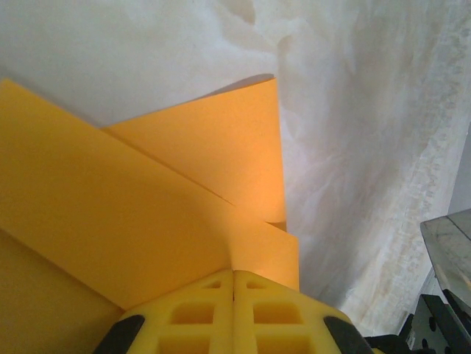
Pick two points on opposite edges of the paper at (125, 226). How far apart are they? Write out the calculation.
Physical span: about 3.0 cm
Edge pixels: (92, 288), (160, 164)
Span in pixels = sqrt((160 - 92)^2 + (288 - 164)^2) = 141 px
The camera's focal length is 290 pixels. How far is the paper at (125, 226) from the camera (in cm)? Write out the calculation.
Distance from the camera = focal length * physical span / span in pixels = 290 * 3.0 / 141 = 6.2 cm
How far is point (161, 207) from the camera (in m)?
0.067
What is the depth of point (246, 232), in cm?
9.2
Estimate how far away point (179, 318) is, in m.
0.072
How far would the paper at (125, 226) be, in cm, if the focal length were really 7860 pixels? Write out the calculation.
Distance from the camera = focal length * physical span / span in pixels = 7860 * 3.0 / 141 = 167.2 cm
